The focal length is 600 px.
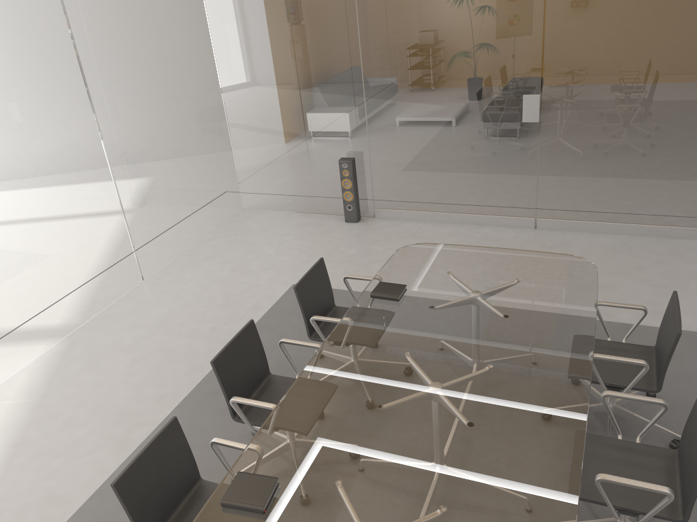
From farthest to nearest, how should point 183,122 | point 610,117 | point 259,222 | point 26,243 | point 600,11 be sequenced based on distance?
1. point 259,222
2. point 183,122
3. point 610,117
4. point 600,11
5. point 26,243

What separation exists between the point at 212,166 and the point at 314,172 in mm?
1134

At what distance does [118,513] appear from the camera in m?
3.31

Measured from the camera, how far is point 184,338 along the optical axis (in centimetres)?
485

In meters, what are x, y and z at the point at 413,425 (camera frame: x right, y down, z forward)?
(0.29, 0.73, 2.66)

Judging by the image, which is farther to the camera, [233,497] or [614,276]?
[614,276]

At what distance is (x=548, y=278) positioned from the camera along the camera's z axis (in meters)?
3.69

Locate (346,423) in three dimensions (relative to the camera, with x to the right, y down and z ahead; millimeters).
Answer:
(-8, 734, 2719)

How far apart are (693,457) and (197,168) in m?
5.32

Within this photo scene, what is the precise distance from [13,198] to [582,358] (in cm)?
407

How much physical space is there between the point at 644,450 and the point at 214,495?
6.37 ft

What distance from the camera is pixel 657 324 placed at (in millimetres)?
4375

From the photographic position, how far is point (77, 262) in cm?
511

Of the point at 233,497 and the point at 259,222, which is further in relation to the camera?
the point at 259,222

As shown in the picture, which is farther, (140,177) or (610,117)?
(140,177)

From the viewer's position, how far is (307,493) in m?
2.39

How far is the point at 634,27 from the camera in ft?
16.1

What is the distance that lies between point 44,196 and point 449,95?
144 inches

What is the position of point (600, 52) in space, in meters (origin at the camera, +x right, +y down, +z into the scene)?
(2.13, -1.76, 5.09)

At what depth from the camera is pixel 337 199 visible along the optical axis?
6769 mm

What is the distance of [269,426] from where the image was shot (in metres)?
2.75

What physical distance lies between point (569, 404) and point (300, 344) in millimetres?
1490

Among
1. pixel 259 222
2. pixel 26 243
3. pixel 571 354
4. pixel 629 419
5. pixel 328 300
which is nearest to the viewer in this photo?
pixel 571 354
